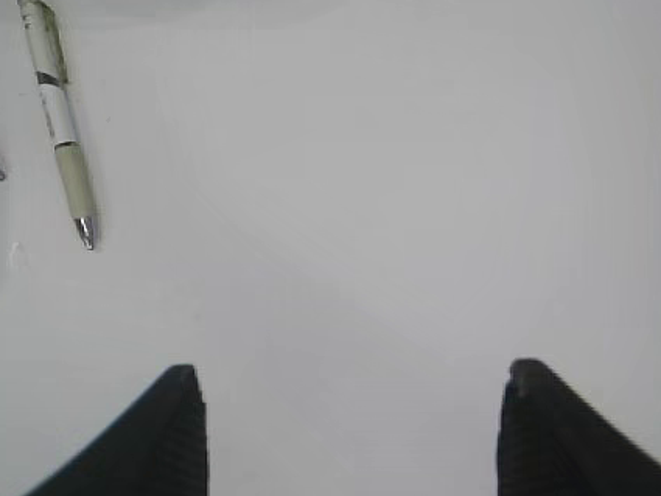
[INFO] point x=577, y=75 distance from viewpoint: 0.432 m
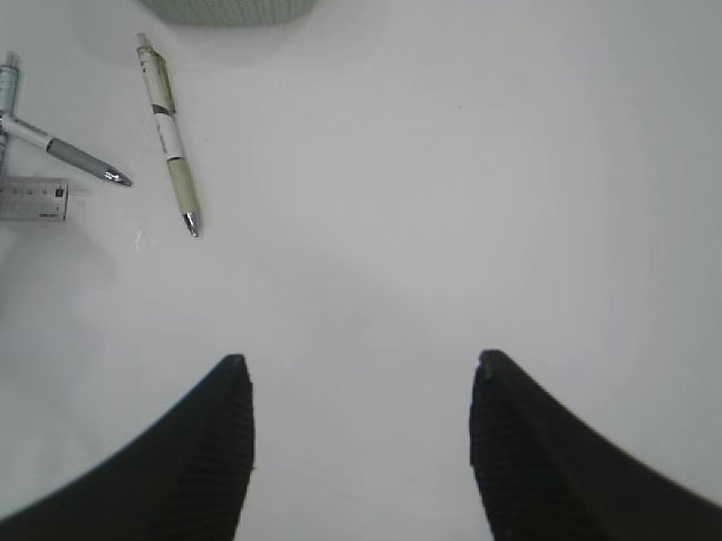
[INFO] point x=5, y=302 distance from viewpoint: 0.384 m
